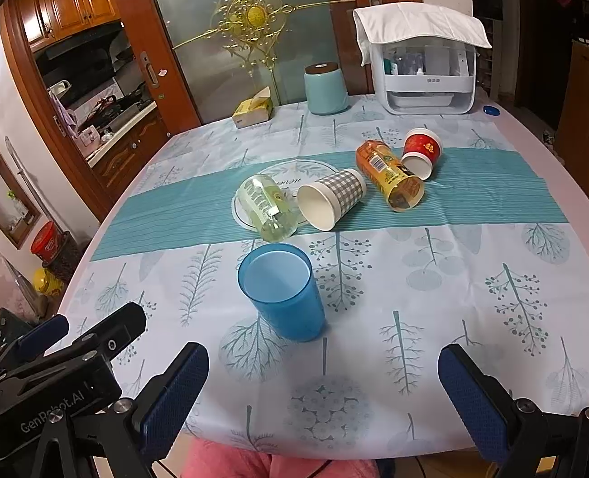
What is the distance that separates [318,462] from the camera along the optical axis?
268 mm

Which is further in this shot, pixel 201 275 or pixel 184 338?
pixel 201 275

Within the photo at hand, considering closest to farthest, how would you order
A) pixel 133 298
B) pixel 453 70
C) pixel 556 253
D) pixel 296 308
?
pixel 296 308, pixel 556 253, pixel 133 298, pixel 453 70

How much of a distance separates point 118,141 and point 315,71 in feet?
5.994

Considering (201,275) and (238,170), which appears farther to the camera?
(238,170)

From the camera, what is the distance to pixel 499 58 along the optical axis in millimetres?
2159

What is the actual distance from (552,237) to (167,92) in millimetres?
1370

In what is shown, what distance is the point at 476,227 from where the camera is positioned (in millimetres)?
376

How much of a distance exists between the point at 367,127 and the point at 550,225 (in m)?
0.506

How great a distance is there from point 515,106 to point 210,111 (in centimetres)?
347.7

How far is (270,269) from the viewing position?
279 mm

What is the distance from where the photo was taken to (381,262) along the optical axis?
1.241 ft

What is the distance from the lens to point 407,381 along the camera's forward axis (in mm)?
258

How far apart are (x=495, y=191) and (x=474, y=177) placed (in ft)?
0.177

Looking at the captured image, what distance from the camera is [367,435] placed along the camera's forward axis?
230 millimetres

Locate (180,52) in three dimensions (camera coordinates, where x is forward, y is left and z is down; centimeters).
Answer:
(89.2, 48.3, -77.6)

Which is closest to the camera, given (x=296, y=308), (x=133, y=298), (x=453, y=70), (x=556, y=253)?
(x=296, y=308)

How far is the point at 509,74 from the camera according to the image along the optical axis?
2189 millimetres

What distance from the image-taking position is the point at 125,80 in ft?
7.766

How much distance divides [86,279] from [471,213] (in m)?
0.844

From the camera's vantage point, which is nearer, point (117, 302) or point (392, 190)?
point (392, 190)

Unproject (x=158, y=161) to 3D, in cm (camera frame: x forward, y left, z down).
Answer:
(91.3, 50.1, -29.3)

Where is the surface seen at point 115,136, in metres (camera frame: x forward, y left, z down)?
(1.745, 1.403, -0.824)
